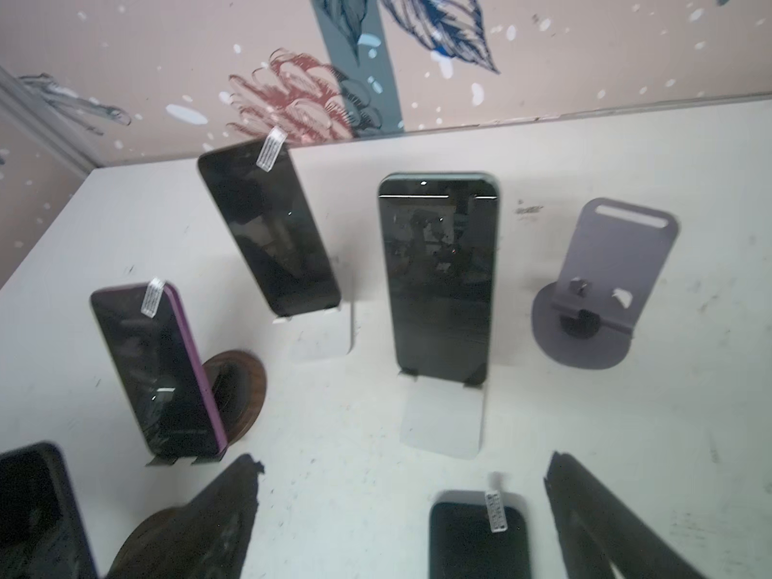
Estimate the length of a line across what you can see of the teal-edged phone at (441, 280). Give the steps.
Actual size ≈ 7.0 cm
Opposite edges: (387, 280), (493, 280)
Size in the image = 493 - 387 = 106 px
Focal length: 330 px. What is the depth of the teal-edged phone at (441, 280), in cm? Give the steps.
Depth = focal length × actual size / size in the image = 330 × 7.0 / 106 = 21.8 cm
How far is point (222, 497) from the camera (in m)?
0.077
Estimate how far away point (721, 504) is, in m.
0.225
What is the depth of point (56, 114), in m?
0.575
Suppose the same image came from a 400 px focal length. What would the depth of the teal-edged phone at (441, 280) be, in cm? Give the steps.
Depth = focal length × actual size / size in the image = 400 × 7.0 / 106 = 26.4 cm
